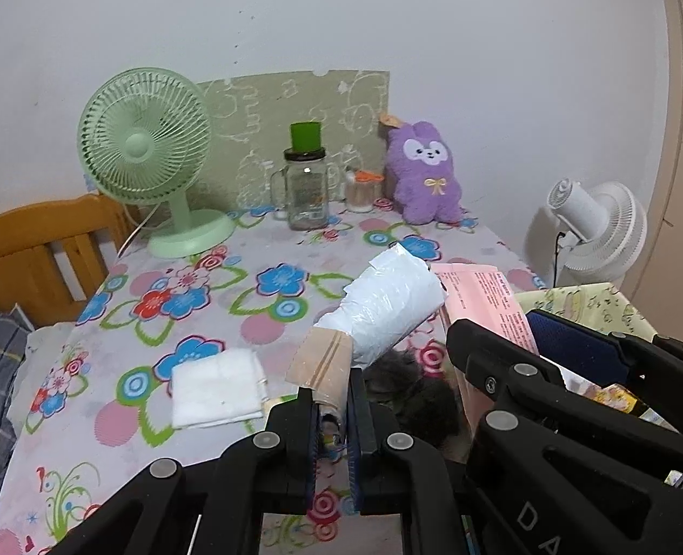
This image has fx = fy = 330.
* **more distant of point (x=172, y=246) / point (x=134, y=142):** Point (x=172, y=246)
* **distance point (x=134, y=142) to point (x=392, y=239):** 431mm
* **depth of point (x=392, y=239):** 557mm
